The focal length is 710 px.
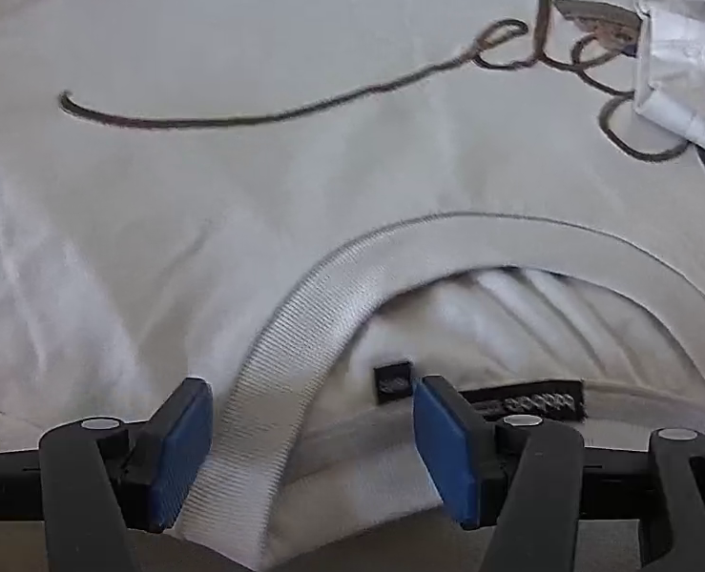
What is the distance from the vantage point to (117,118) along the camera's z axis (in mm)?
233

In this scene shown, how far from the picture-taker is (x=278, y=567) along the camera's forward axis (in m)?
0.16

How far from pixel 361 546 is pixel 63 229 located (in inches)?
4.66

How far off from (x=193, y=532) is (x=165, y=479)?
58 mm

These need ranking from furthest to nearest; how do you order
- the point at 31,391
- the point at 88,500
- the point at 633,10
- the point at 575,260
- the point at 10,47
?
the point at 633,10 → the point at 10,47 → the point at 575,260 → the point at 31,391 → the point at 88,500

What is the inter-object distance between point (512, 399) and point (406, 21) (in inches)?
7.56

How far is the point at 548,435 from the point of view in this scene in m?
0.10

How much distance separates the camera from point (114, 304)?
17.9 centimetres

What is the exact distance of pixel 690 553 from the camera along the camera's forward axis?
6.7 cm

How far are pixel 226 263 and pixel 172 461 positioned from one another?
3.64 inches

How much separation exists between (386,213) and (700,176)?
0.13 meters

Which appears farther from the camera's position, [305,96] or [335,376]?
[305,96]

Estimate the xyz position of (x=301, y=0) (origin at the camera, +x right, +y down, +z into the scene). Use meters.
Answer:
(-0.022, -0.126, 0.300)

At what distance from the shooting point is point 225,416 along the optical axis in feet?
0.54

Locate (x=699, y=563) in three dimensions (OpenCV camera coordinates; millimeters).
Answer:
(37, 30, 65)

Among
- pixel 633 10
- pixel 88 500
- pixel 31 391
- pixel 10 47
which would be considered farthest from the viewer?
pixel 633 10

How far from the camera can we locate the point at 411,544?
0.570 feet

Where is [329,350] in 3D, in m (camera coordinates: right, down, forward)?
(-0.006, 0.016, 0.176)

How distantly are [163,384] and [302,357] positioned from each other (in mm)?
34

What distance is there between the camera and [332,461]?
0.548 ft

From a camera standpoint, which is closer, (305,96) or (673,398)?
(673,398)

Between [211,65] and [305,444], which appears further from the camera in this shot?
[211,65]

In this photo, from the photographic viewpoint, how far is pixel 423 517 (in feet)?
0.58
